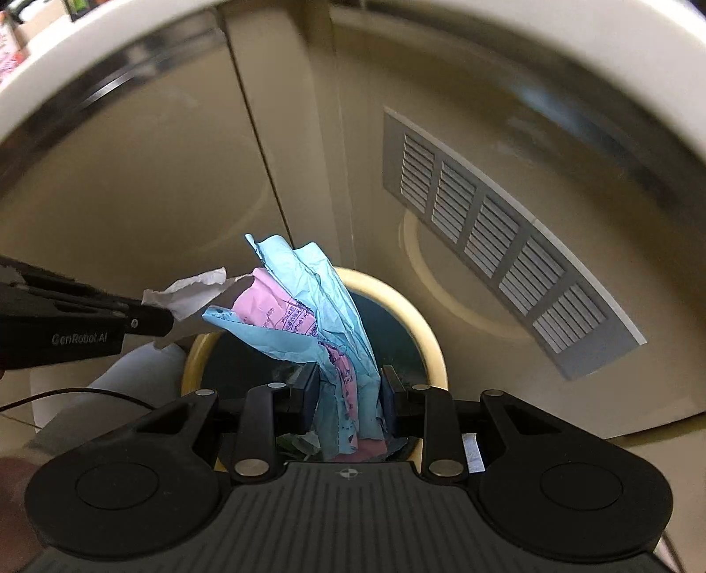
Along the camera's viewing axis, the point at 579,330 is 17.4cm out.
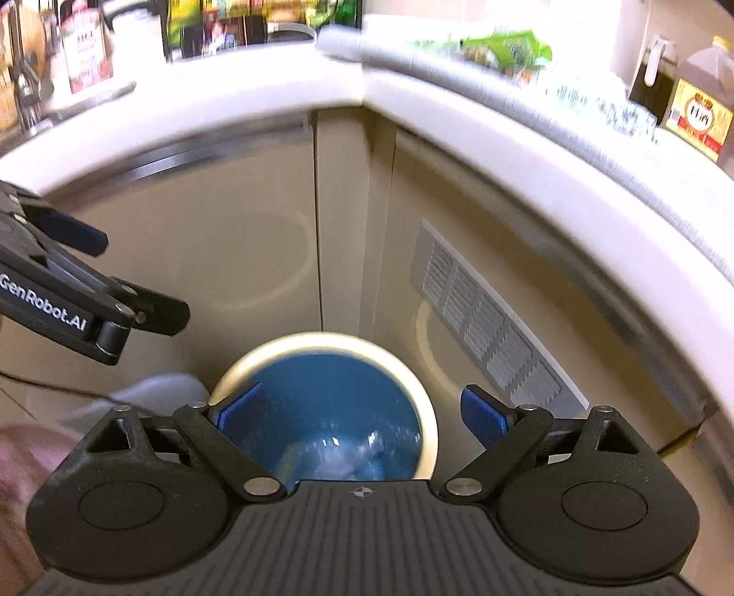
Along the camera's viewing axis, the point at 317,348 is 47.9cm out.
